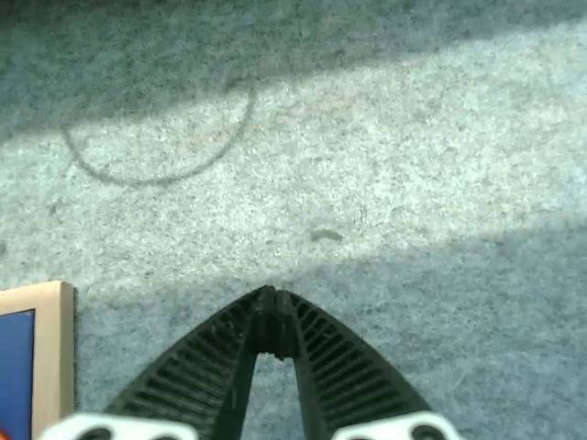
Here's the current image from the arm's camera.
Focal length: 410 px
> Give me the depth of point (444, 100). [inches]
Approx. 7.2 in
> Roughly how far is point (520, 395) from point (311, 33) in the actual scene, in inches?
Approx. 6.9 in
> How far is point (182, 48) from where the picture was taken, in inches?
Approx. 8.1 in
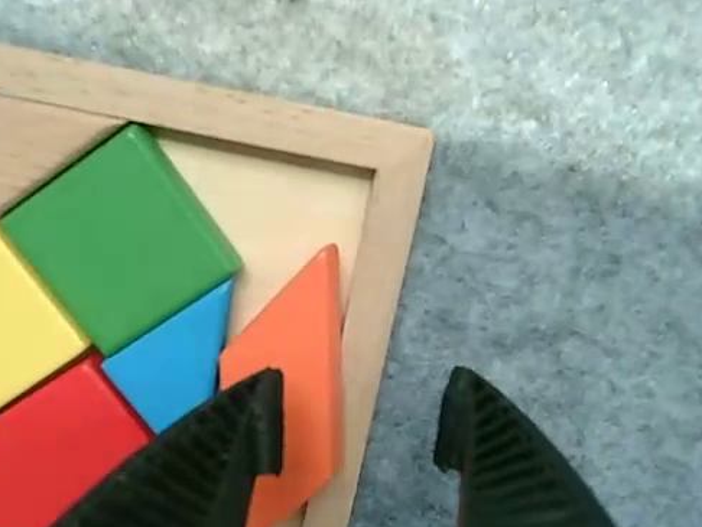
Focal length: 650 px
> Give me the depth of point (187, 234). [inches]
Approx. 5.1 in
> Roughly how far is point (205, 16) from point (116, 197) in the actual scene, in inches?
Approx. 1.6 in
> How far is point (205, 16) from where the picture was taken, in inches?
Approx. 5.1 in
